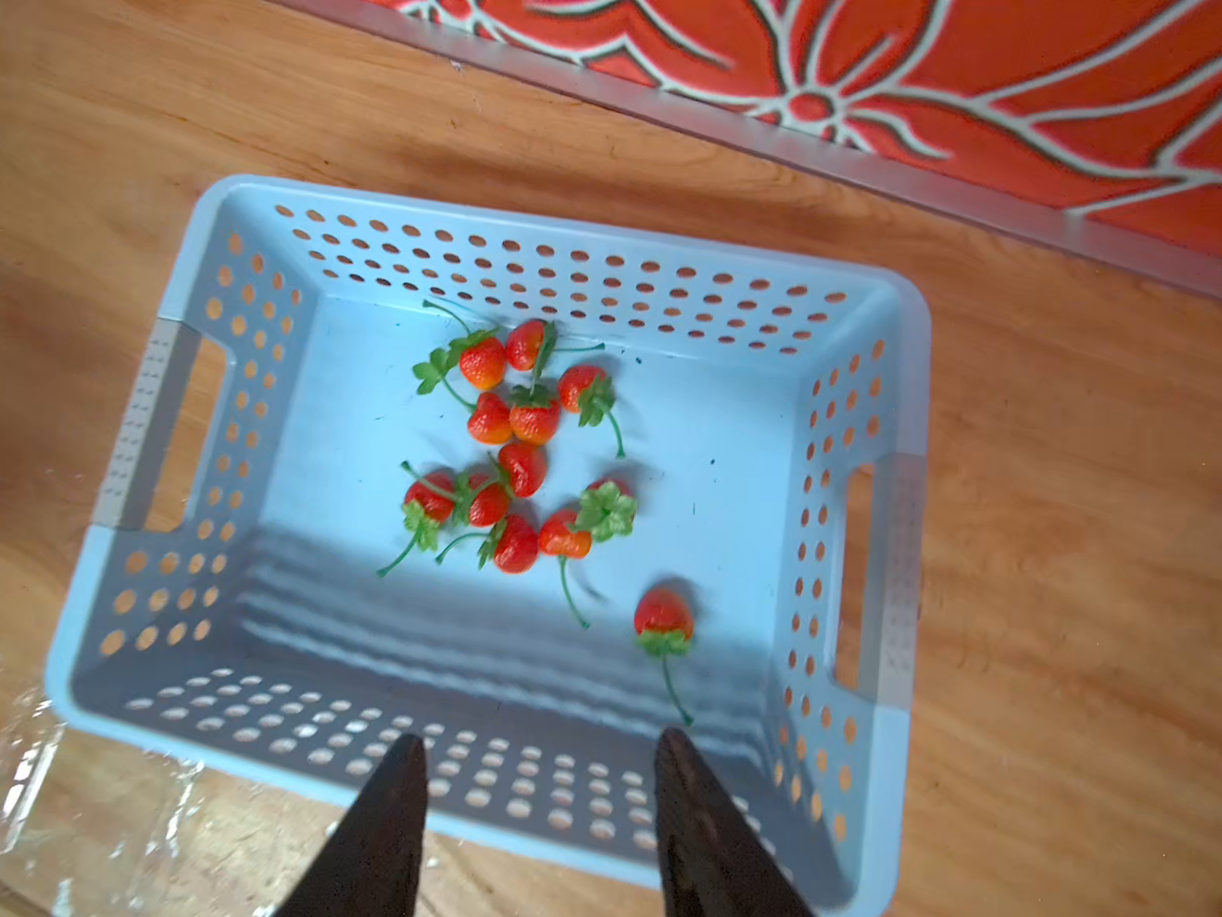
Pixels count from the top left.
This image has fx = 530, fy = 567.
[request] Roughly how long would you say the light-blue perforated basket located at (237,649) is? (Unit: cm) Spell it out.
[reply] Thirty-one centimetres
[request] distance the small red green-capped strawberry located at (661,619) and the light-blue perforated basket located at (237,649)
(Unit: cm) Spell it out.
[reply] Twenty-one centimetres
